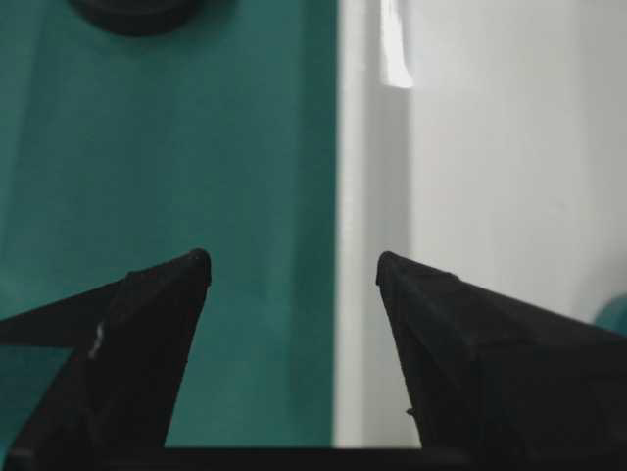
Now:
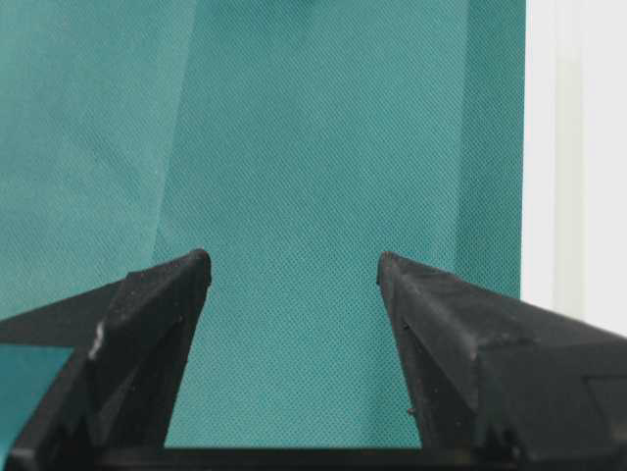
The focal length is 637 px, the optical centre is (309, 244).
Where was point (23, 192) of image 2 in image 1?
out of view
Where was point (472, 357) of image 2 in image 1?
on the gripper
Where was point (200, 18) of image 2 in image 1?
[40, 70]
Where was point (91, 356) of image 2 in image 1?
on the gripper
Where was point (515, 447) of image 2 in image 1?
on the gripper
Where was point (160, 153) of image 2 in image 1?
out of view
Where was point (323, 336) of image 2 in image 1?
hidden
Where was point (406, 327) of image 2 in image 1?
on the gripper
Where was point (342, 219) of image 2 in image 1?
hidden
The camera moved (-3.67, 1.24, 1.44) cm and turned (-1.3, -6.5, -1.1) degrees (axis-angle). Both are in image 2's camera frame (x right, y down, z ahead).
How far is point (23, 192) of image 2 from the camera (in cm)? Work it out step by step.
Same point in image 1: out of view, so can't triangulate
Estimated depth ≈ 24.9 cm
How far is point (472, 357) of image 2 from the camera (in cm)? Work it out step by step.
Same point in image 1: it moves with the camera, so can't triangulate
Estimated depth ≈ 9.6 cm
